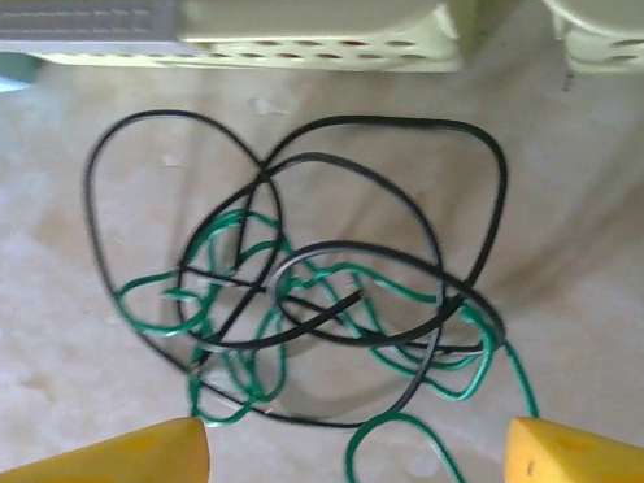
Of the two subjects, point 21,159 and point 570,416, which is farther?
point 21,159

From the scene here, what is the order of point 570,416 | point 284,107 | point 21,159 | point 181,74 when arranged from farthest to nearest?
point 21,159
point 181,74
point 284,107
point 570,416

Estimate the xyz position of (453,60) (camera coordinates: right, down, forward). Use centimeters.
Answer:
(4.3, -5.8, 16.3)

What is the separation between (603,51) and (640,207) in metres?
0.051

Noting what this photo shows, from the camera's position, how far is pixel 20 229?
0.881ft

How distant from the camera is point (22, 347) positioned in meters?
0.270

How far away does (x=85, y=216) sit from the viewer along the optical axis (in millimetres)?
250

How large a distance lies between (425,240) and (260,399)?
92 mm

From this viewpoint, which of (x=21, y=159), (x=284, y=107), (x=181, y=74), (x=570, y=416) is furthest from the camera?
(x=21, y=159)

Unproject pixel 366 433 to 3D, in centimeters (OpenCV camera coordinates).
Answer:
(1.6, 6.8, 18.0)

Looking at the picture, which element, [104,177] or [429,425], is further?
[104,177]

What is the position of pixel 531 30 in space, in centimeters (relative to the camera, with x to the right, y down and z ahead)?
(7.0, -7.1, 16.7)

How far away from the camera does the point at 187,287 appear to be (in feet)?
0.742

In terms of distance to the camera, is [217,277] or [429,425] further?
[217,277]

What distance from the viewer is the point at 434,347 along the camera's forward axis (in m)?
0.166

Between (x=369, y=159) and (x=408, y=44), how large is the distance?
5.0cm

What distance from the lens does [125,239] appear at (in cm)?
24.0

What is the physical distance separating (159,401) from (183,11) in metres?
0.174

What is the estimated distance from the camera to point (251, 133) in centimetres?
21.2

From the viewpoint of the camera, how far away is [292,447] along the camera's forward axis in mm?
207

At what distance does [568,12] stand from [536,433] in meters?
0.073

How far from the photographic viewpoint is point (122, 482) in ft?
0.227

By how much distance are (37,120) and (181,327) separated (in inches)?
5.43
